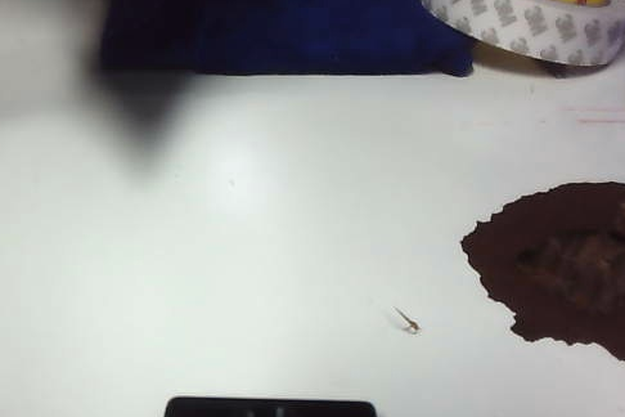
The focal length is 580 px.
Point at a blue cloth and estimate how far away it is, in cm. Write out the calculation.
Position in the image: (199, 18)
Edge pixels: (108, 19), (439, 21)
Size in pixels = √((439 − 108)² + (21 − 19)²) = 331 px
Physical size ≈ 20.0 cm
Depth = focal length × physical size ÷ size in pixels = 580 × 20.0 ÷ 331 = 35.0 cm
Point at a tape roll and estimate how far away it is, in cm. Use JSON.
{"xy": [548, 14], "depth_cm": 28.9}
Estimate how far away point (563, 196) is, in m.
0.23
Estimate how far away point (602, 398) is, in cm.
16.0
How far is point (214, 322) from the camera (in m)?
0.18
